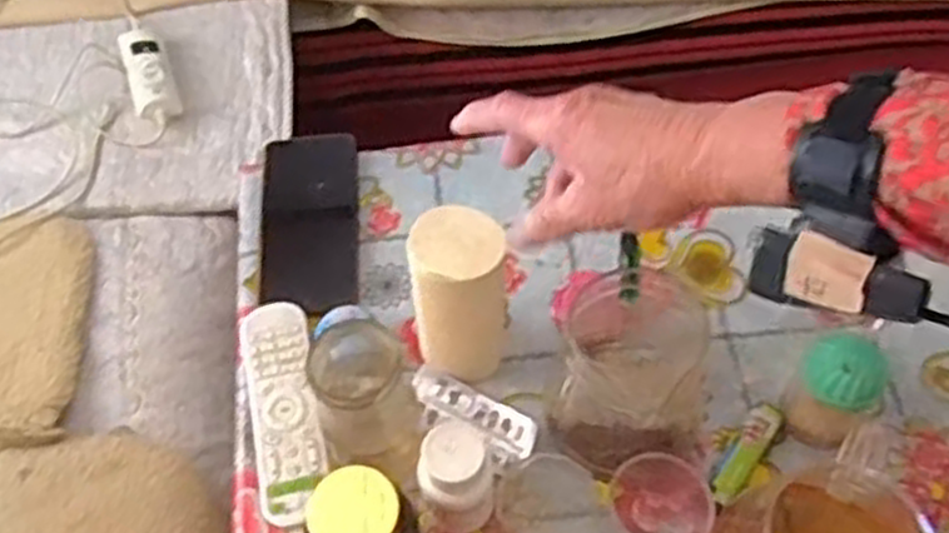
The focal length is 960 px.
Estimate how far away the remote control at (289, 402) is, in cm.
65.3
